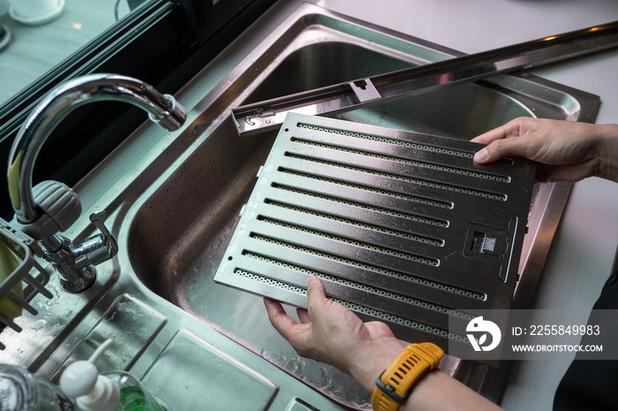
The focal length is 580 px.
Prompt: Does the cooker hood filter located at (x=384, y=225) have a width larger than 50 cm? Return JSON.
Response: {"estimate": false}

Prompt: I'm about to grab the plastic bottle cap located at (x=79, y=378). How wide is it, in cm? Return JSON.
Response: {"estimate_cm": 3.3}

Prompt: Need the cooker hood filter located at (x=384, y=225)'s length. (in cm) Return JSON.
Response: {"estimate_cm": 34.3}

